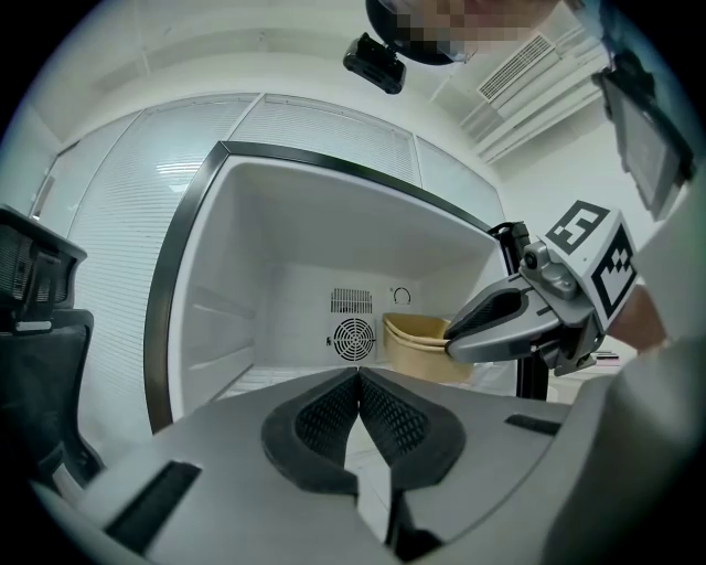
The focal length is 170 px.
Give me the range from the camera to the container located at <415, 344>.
16.5 centimeters
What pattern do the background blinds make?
Striped
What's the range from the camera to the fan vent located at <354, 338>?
31.4 centimeters
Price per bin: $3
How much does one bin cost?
One bin costs $3.
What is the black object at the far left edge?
It looks like an office chair.
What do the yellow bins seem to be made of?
Plastic
